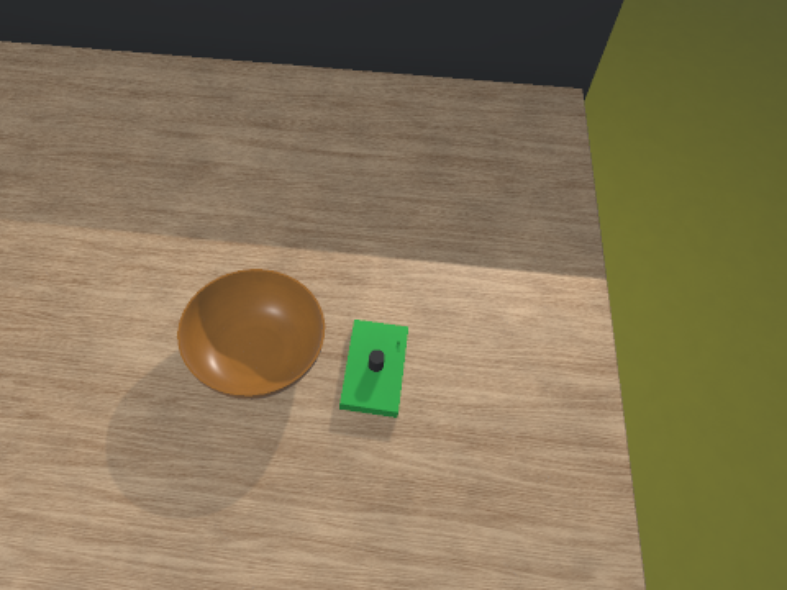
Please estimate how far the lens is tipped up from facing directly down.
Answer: About 34°.
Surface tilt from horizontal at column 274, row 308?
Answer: About 38°.
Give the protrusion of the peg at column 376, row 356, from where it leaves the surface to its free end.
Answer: About 22 millimetres.
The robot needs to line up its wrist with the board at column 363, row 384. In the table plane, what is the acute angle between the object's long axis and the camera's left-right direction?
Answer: About 84°.
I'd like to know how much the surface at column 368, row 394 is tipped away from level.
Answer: About 0°.
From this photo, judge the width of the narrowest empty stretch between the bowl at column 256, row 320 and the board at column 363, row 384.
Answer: About 40 millimetres.
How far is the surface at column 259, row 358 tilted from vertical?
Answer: About 90°.
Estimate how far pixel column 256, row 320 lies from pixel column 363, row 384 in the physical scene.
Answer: About 170 millimetres.
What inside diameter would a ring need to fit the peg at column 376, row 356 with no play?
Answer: About 19 millimetres.
